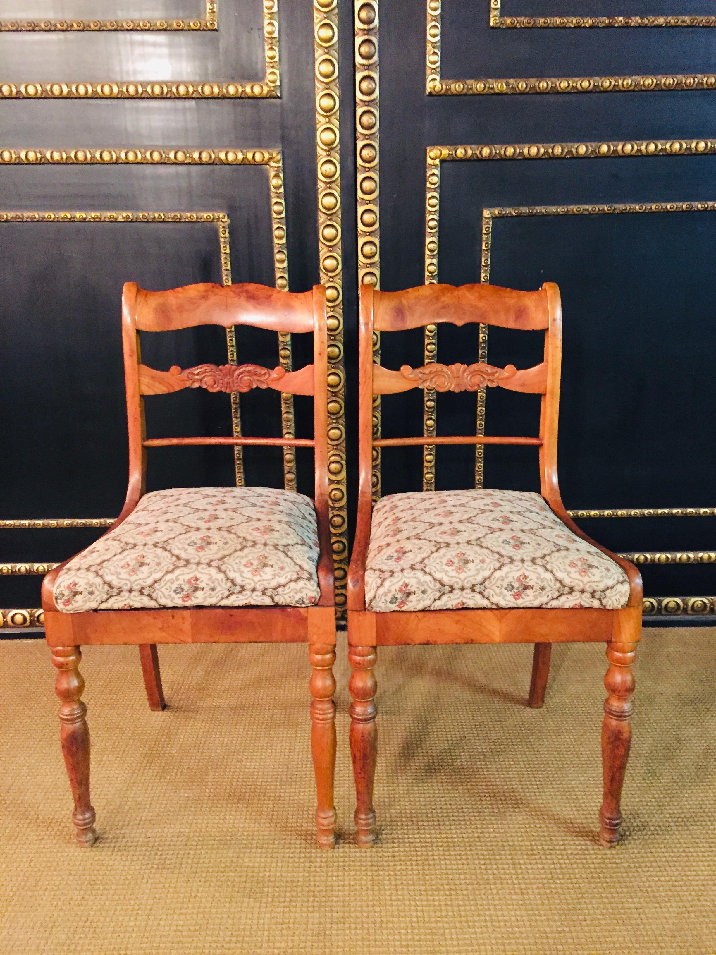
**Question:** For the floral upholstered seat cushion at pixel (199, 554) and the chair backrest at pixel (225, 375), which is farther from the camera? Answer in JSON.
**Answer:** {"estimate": "chair backrest"}

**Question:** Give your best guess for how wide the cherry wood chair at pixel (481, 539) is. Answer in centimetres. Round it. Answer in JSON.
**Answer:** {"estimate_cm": 43}

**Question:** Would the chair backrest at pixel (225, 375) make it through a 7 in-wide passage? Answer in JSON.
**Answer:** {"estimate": false}

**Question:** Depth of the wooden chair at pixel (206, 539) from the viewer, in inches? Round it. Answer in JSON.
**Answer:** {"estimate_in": 65}

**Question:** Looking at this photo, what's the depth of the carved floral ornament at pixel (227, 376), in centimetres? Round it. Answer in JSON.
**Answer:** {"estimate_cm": 190}

